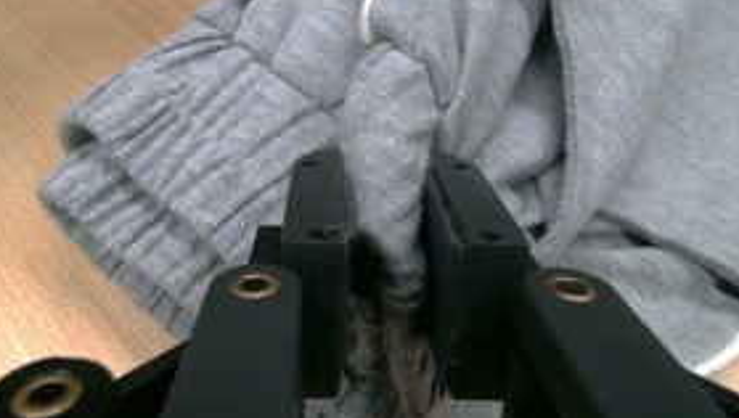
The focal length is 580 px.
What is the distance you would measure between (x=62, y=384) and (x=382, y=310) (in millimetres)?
52

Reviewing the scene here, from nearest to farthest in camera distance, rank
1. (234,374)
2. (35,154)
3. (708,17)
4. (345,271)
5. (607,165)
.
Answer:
(234,374)
(345,271)
(607,165)
(35,154)
(708,17)

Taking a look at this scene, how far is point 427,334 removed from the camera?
0.307 ft

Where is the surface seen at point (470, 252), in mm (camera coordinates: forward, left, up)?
(77, -13, -6)

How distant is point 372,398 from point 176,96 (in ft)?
0.23

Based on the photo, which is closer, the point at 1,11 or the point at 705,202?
the point at 705,202

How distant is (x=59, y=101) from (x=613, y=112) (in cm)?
15.9

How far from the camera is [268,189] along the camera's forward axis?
10.7 centimetres

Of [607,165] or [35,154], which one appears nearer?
[607,165]

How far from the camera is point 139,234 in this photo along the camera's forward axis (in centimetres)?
11.0

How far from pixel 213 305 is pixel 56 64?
159 millimetres

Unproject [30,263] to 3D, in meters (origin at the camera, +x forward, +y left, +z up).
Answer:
(0.144, 0.088, -0.014)

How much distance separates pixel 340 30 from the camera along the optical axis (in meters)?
0.13

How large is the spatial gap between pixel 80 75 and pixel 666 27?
0.563ft

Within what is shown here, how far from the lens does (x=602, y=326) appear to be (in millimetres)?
66

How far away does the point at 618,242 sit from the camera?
0.13 meters

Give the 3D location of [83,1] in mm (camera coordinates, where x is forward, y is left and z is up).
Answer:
(204, 107, 77)

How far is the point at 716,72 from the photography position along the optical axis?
178 mm

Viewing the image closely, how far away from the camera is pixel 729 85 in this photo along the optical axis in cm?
17.5

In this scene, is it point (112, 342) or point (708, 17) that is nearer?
point (112, 342)

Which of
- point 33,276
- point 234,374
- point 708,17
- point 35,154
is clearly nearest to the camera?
point 234,374

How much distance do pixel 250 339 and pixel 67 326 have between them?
0.10 m

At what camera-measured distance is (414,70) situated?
117mm
